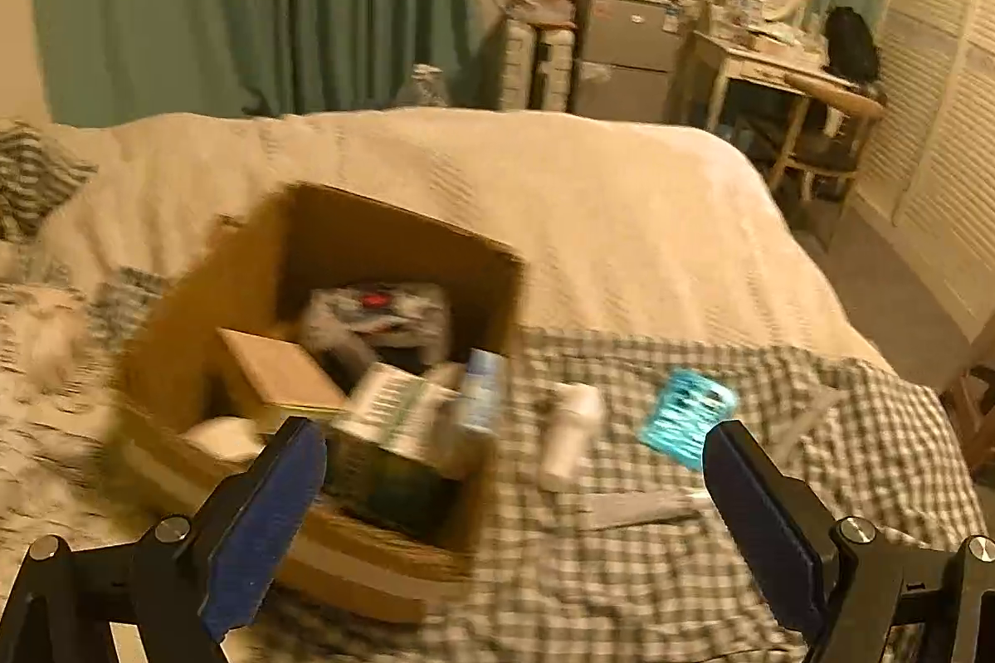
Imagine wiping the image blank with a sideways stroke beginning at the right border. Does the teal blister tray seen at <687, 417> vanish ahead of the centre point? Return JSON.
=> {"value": "yes"}
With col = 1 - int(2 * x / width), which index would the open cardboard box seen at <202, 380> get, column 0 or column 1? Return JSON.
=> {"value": "column 1"}
